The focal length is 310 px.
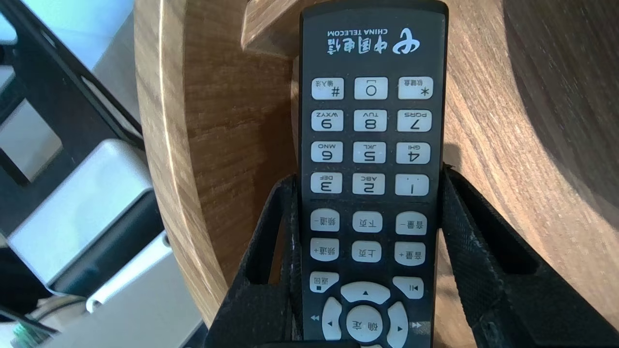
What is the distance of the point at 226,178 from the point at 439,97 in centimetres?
8.5

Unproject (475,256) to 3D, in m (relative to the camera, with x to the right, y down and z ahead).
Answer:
(0.042, 0.021, 0.079)

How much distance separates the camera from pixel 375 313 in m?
0.101

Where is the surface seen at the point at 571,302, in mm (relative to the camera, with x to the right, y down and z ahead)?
(53, 26, 63)

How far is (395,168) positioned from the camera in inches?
3.84

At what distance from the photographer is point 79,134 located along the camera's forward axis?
9.73 inches

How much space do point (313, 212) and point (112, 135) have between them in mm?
213

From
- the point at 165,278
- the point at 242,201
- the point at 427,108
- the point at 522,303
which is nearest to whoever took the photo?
the point at 522,303

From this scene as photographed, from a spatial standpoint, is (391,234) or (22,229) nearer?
(391,234)

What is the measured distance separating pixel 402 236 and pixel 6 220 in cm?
35.2

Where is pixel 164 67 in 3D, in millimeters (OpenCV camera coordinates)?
(-49, -36, 104)

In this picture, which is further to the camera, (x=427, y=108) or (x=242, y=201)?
(x=242, y=201)

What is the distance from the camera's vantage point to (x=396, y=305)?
3.96 inches

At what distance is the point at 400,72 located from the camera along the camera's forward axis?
0.310ft

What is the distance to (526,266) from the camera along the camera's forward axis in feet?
0.240

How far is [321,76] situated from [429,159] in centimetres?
4.3

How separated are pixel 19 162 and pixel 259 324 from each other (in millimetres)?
318

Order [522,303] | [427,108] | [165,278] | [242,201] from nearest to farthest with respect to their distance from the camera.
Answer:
1. [522,303]
2. [427,108]
3. [242,201]
4. [165,278]

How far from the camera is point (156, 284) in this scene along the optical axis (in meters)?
0.212

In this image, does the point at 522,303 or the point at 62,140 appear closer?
the point at 522,303

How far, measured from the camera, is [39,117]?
0.255 meters

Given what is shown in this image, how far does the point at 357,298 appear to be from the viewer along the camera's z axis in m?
0.102
